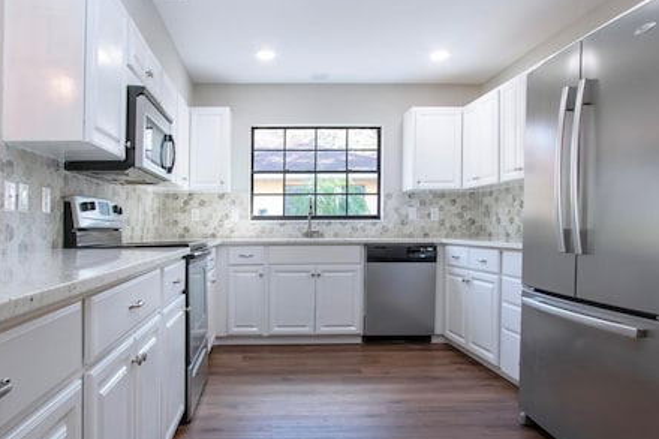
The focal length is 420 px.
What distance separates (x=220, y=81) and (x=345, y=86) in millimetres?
1289

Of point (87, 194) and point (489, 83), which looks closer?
point (87, 194)

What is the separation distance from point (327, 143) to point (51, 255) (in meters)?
3.34

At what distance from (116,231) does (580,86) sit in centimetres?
240

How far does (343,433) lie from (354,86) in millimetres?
3493

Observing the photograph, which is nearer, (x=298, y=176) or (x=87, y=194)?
(x=87, y=194)

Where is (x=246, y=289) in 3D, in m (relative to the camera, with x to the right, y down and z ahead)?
(-0.74, 0.63, 3.66)

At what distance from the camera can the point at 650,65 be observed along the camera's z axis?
1567mm

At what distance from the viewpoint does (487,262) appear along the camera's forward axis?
3.17 metres

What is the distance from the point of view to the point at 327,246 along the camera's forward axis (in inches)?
149

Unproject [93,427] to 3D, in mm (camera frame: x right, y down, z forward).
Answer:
(-563, 497, 947)

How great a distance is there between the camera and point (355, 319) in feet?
12.4

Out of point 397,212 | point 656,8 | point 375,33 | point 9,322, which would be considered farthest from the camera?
point 397,212

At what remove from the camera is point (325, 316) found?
12.3ft

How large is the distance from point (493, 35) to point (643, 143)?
2288 mm

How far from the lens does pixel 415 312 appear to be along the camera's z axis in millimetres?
3843

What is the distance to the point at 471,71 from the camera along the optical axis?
4258 millimetres

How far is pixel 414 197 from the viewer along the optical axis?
449 centimetres

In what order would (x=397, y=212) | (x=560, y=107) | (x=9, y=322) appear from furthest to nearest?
(x=397, y=212)
(x=560, y=107)
(x=9, y=322)

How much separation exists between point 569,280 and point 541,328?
0.33 metres

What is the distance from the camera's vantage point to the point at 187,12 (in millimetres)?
3045

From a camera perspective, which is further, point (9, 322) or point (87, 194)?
point (87, 194)

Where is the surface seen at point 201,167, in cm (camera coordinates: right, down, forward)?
(-121, -48, 392)
